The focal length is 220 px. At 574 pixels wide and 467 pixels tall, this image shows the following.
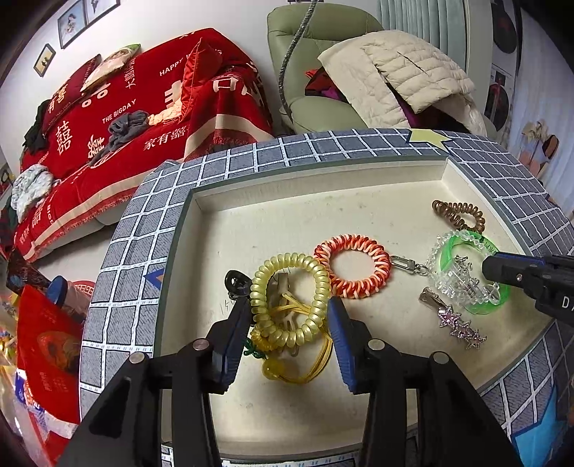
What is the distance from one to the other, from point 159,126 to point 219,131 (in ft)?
1.536

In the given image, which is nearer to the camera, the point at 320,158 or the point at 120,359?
the point at 120,359

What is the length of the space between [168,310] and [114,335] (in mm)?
84

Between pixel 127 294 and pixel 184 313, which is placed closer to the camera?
pixel 184 313

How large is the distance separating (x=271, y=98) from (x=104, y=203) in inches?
47.19

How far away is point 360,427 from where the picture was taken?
90 millimetres

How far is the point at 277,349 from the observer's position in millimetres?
124

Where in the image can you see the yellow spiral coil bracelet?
[291, 298]

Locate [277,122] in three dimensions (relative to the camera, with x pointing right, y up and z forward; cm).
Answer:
(-7.7, 77.7, 124.1)

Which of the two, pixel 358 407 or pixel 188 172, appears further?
pixel 188 172

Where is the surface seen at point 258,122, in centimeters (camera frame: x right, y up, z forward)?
(-10.8, 43.1, 68.6)

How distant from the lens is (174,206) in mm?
238

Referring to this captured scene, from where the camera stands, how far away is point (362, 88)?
486 millimetres

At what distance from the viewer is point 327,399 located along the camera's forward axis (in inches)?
4.12

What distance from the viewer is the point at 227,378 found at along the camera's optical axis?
2.58 inches

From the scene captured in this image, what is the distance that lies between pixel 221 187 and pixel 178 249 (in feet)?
0.236

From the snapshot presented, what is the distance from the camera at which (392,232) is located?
17.6cm

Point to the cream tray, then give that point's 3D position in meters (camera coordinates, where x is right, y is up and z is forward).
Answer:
(230, 200), at (-0.057, 0.043, 0.205)

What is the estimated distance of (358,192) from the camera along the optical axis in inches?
8.33
